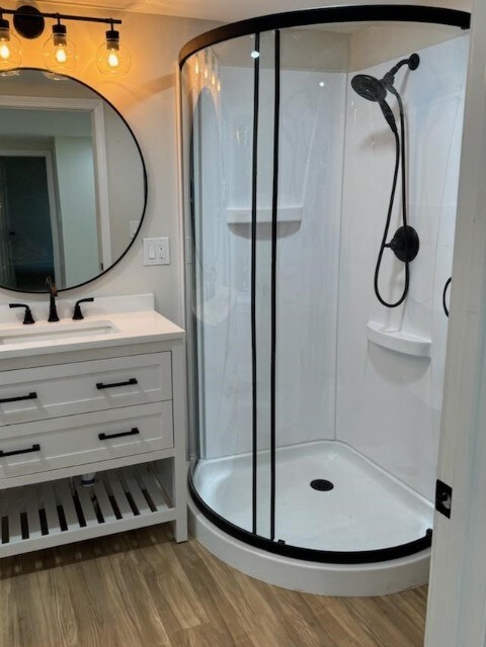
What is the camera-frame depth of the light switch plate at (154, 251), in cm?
257.6
